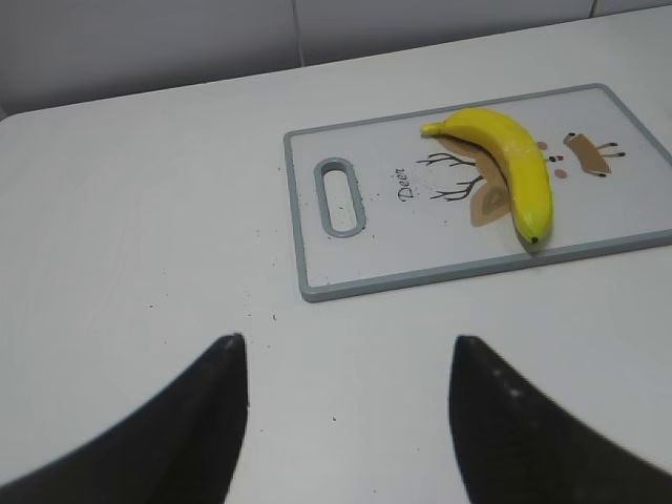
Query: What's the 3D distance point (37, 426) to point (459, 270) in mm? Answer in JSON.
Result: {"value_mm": 328}
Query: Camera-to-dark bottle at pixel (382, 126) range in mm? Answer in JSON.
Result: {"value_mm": null}
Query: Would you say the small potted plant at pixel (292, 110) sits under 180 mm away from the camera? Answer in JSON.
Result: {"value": null}
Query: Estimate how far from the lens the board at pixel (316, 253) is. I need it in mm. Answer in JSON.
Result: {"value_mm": 440}
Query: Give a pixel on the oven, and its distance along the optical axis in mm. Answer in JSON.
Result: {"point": null, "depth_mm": null}
